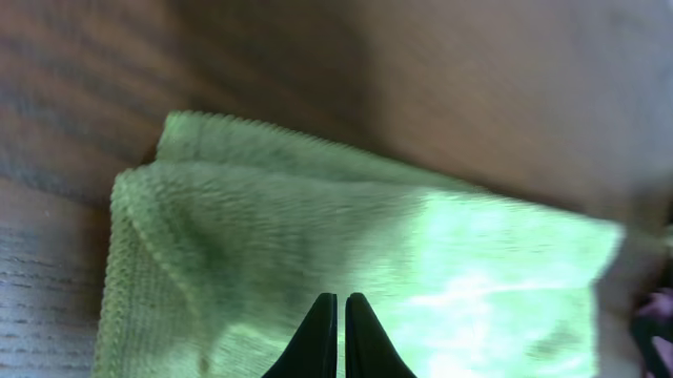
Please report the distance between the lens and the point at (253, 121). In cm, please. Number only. 12
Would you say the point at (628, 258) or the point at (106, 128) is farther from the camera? point at (628, 258)
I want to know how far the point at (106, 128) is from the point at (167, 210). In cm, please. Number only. 3
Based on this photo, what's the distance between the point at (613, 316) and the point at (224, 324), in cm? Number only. 38
